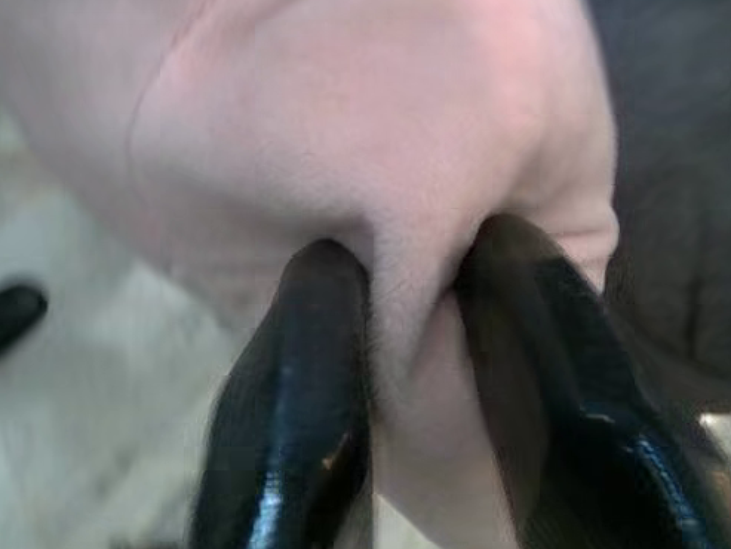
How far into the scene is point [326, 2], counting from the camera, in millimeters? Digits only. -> 88
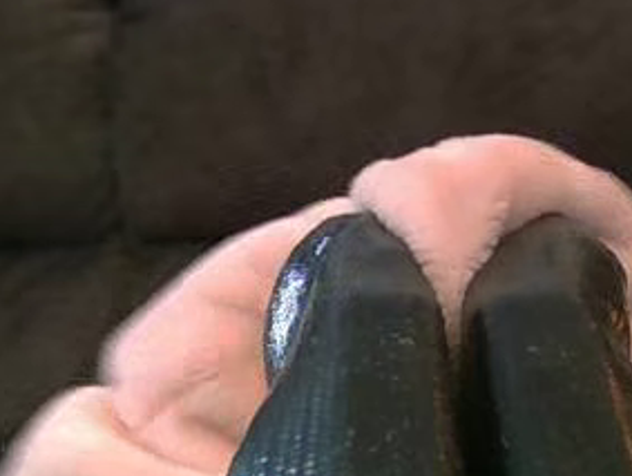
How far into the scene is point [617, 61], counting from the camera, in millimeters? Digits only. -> 508
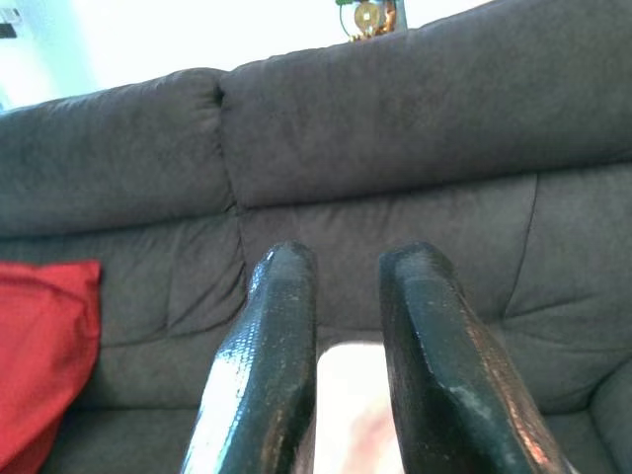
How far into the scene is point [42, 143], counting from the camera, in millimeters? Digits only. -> 643
